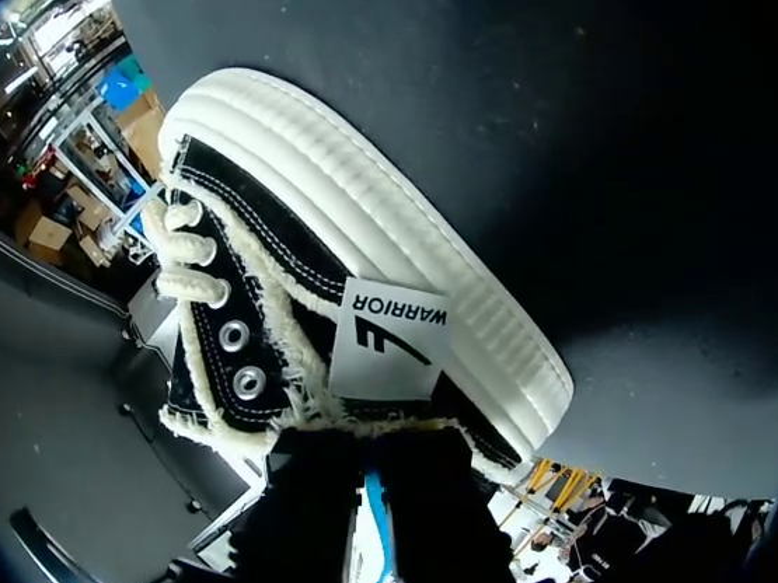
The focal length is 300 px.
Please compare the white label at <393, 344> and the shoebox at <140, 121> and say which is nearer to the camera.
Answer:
The white label
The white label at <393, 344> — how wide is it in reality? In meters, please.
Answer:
0.035 m
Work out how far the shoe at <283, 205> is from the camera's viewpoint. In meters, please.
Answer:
0.089 m
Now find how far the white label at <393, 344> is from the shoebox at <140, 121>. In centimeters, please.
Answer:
85.8 cm
